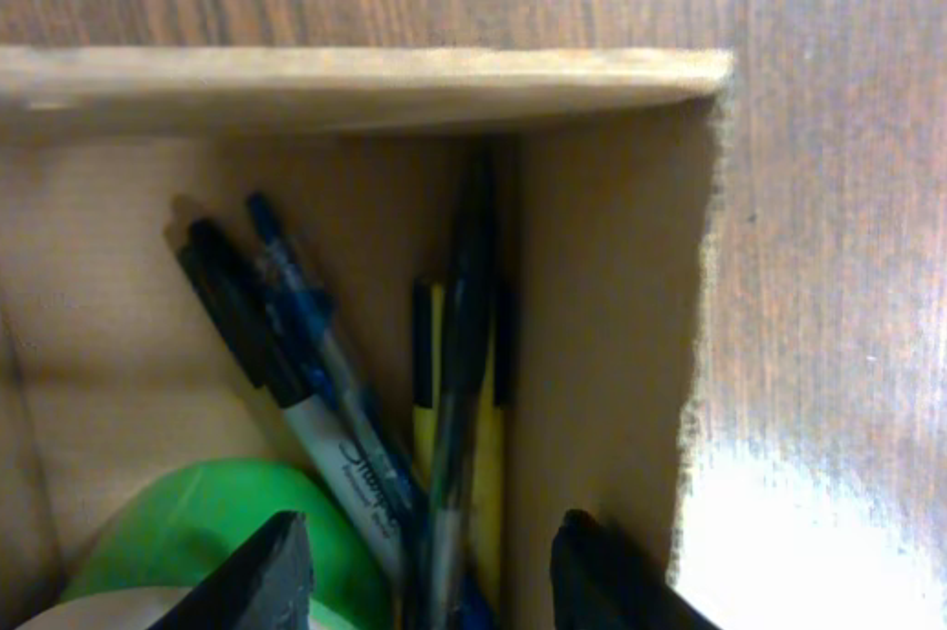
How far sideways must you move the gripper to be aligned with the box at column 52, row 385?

Roughly 103 millimetres to the left for the box.

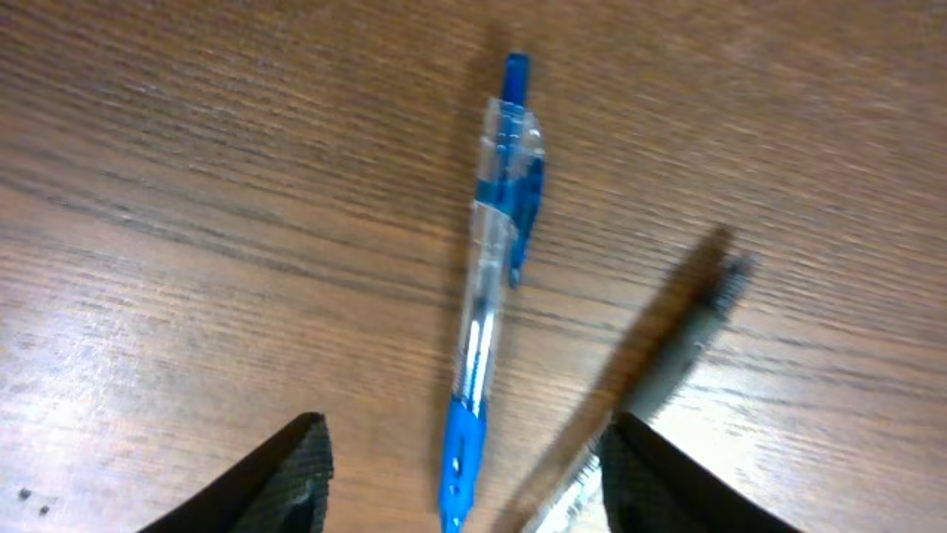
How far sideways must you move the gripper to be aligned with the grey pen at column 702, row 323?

Roughly 61 millimetres to the right for the grey pen at column 702, row 323.

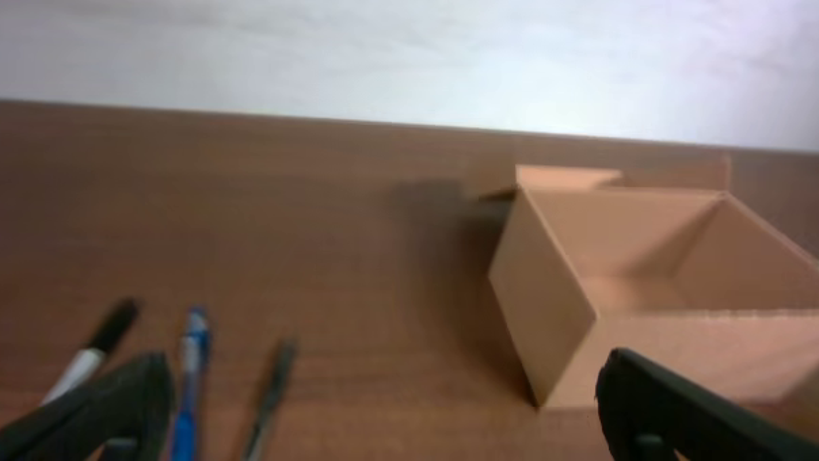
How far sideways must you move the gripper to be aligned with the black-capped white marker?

Roughly 198 millimetres to the left for the black-capped white marker.

